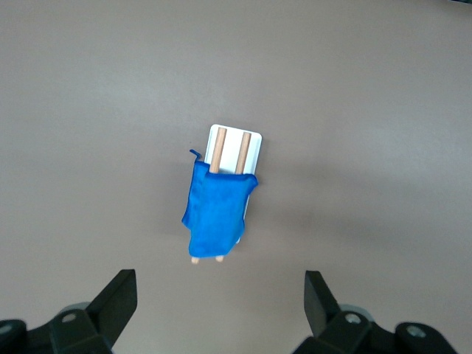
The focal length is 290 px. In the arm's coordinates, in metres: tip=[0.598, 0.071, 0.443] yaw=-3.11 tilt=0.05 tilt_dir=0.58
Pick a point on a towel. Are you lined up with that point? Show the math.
Towel: pixel (216, 214)
Spot straight below the gripper: (240, 193)
Offset right in the image: about -0.043 m
Offset up in the image: about -0.033 m
Image right, in the arm's axes = (cos(yaw), sin(yaw)) = (cos(-3.11), sin(-3.11)) = (-1.000, -0.032)
Image up, in the arm's axes = (-sin(yaw), cos(yaw)) = (0.032, -1.000)
Move = offset right * image right + offset up * image up = -0.043 * (-1.000, -0.032) + (-0.033) * (0.032, -1.000) = (0.042, 0.034) m
New position = tip + move = (0.598, 0.071) + (0.042, 0.034) = (0.640, 0.105) m
Length of the move = sqrt(0.042^2 + 0.034^2) = 0.054 m
Lined up (within 0.02 m)? 0.054 >= 0.02, so no
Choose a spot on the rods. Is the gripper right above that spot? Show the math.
Rods: pixel (218, 152)
Spot straight below the gripper: (240, 193)
Offset right in the image: about -0.035 m
Offset up in the image: about 0.073 m
Image right, in the arm's axes = (cos(yaw), sin(yaw)) = (cos(-3.11), sin(-3.11)) = (-1.000, -0.032)
Image up, in the arm's axes = (-sin(yaw), cos(yaw)) = (0.032, -1.000)
Move = offset right * image right + offset up * image up = -0.035 * (-1.000, -0.032) + 0.073 * (0.032, -1.000) = (0.037, -0.072) m
New position = tip + move = (0.598, 0.071) + (0.037, -0.072) = (0.635, -0.001) m
Length of the move = sqrt(0.037^2 + (-0.072)^2) = 0.081 m
Lined up (within 0.02 m)? 0.081 >= 0.02, so no
